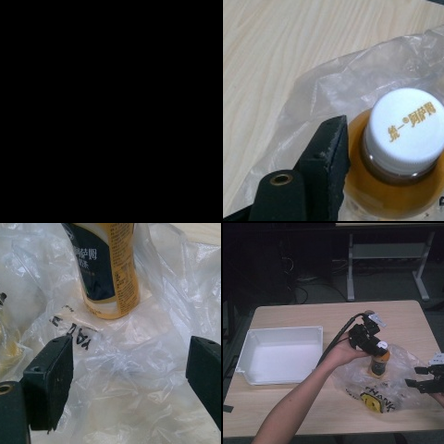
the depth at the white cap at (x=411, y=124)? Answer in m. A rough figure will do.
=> 0.07 m
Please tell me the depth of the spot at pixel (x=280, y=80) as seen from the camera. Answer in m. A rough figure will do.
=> 0.30 m
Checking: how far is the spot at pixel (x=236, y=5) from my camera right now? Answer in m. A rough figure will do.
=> 0.35 m
